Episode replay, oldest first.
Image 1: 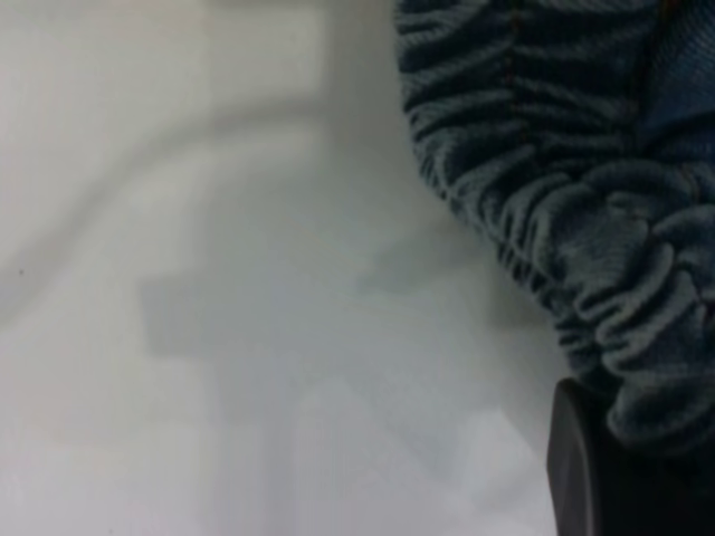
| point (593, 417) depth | 11.2 centimetres |
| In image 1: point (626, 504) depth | 8.9 centimetres |
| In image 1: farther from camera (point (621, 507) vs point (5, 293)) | point (5, 293) |
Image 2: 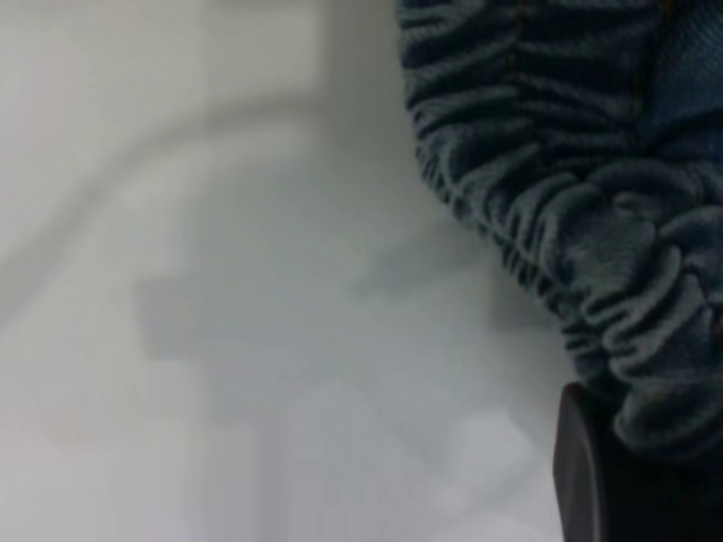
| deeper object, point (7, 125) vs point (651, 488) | point (7, 125) |
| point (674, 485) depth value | 9.9 centimetres |
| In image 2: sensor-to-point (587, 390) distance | 12.2 centimetres |
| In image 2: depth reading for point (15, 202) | 14.2 centimetres |
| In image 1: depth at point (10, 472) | 15.8 centimetres |
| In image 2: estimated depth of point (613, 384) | 11.9 centimetres |
